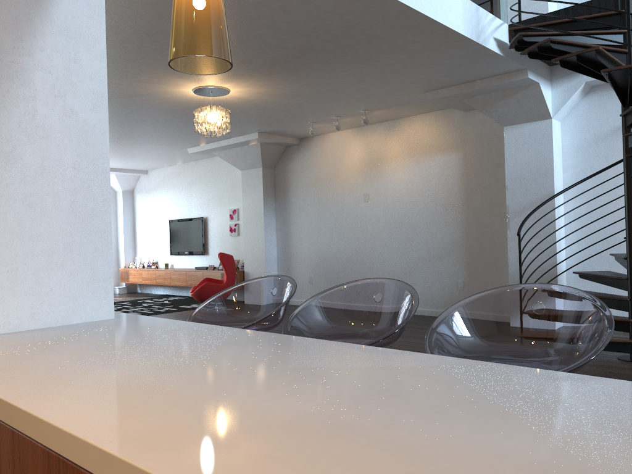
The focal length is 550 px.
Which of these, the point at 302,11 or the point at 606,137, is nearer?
the point at 302,11

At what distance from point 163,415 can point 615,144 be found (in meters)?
6.70

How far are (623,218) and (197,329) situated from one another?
211 inches

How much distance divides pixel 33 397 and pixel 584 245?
21.9ft

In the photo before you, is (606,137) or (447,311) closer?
(447,311)

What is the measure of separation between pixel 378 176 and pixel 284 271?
2700 millimetres

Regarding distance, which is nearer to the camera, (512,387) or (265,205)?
(512,387)

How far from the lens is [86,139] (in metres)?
2.37

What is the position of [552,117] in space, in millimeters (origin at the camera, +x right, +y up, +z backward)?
(2840, 1433, -6567)

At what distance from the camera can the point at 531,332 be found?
1768 millimetres

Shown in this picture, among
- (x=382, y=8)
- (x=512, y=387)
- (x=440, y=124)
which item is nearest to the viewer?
(x=512, y=387)

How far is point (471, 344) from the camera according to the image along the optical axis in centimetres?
179

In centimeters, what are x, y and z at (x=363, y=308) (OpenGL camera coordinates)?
(20, -29, -224)

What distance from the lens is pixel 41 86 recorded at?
87.9 inches

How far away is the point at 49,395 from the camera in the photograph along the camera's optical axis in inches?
47.3

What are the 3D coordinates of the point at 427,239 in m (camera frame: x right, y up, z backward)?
(1.65, -0.03, -8.11)

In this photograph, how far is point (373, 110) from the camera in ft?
25.6

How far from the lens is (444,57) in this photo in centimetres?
557

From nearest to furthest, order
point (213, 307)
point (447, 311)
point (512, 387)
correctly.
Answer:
point (512, 387)
point (447, 311)
point (213, 307)

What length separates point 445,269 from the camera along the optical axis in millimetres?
7910

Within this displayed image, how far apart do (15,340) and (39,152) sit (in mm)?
773

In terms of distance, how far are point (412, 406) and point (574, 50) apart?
460 centimetres

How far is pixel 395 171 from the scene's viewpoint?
27.8 ft
